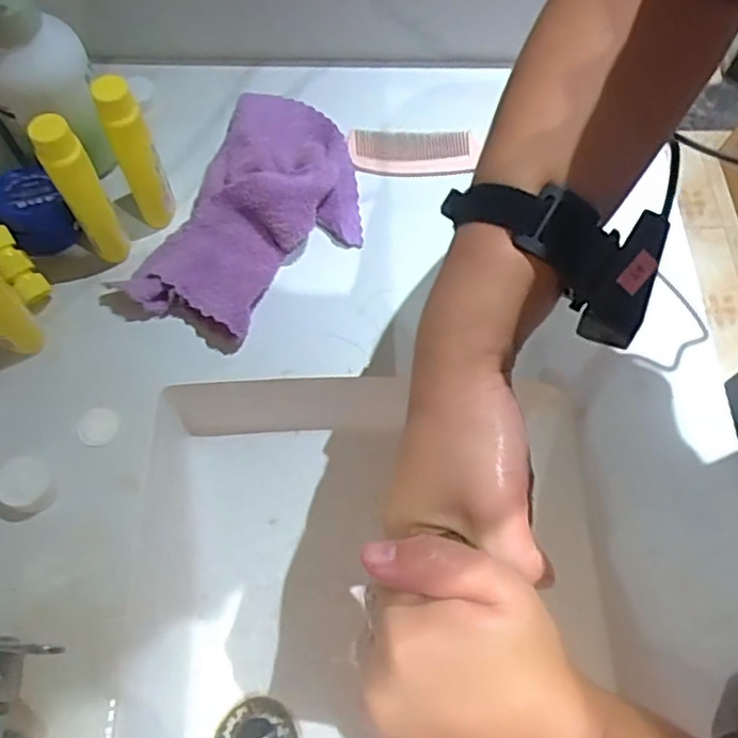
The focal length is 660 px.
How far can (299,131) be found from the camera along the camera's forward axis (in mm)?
601

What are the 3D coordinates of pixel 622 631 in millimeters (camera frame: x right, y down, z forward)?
(171, 177, 442)

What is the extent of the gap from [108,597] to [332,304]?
0.274 meters

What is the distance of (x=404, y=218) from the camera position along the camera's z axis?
0.580 m

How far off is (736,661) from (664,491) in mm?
117

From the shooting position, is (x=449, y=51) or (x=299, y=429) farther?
(x=449, y=51)

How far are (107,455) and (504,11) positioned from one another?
52.5 cm

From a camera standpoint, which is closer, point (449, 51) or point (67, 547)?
point (67, 547)

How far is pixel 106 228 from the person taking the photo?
0.516 m

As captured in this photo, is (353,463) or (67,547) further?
(353,463)

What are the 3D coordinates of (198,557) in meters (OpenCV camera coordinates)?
(-0.146, 0.162, 0.563)

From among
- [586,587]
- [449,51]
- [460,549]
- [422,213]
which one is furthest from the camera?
[449,51]

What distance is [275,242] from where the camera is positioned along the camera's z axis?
0.547 m

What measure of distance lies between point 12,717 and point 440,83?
627 mm

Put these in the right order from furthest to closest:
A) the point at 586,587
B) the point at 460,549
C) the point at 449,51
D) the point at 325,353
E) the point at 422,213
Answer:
1. the point at 449,51
2. the point at 422,213
3. the point at 325,353
4. the point at 586,587
5. the point at 460,549

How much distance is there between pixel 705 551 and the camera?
0.464m

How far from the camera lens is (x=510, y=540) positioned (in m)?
0.302

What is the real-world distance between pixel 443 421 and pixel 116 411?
0.931ft

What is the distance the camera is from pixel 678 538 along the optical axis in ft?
1.528

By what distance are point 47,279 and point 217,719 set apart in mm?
385

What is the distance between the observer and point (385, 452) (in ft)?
1.878

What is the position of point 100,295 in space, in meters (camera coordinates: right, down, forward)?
(-0.219, -0.060, 0.535)

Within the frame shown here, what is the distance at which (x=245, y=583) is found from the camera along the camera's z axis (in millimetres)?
562
